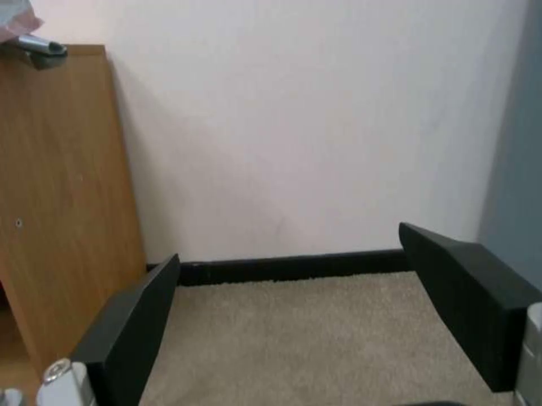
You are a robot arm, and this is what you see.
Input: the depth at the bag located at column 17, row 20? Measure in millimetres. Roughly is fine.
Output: About 318 millimeters.
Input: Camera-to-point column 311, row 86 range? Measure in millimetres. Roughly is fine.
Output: About 565 millimeters.
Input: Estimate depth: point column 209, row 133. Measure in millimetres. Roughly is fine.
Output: About 589 millimeters.
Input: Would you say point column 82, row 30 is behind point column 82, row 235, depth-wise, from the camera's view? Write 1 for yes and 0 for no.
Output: 1
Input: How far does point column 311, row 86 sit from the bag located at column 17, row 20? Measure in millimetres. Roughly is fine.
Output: About 452 millimeters.
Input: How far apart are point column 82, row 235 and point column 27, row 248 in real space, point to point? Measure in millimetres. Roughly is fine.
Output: About 106 millimeters.
